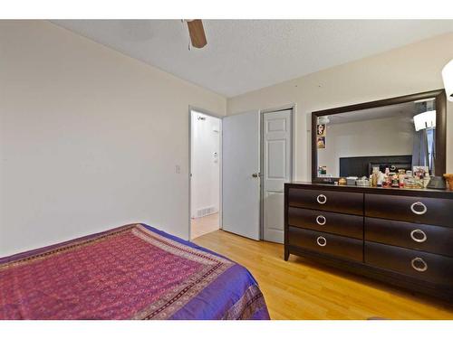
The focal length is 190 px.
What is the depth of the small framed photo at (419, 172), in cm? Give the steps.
Opposite edges: (412, 172), (428, 172)
True size ~ 15.6 cm
Size in the image = 428 - 412 = 16 px
Distance from the camera = focal length * true size / size in the image = 190 * 15.6 / 16 = 185.2 cm
